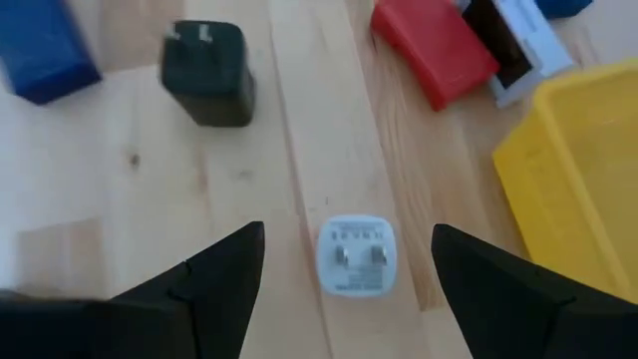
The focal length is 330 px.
- To reach the red block located at (x=433, y=50), how far do I go left or right, up or down, forward or back, in inches? Reply in plain English.
- About 1.7 inches to the right, 2.4 inches up and 2.9 inches forward.
- Along the approach vector, what's the offset from the TCP to the blue block located at (x=41, y=50), in inches? Answer in a sentence.
- It's 2.5 inches.
- What is the separation between the fingertips and the black adapter located at (x=207, y=73), in inches? Tell me briefly.
- approx 3.3 inches
- From the jaws, how far left or right is the small pale pink plug adapter located at (x=356, y=255), in inches? Tell me briefly.
- Just about 0.1 inches to the right.
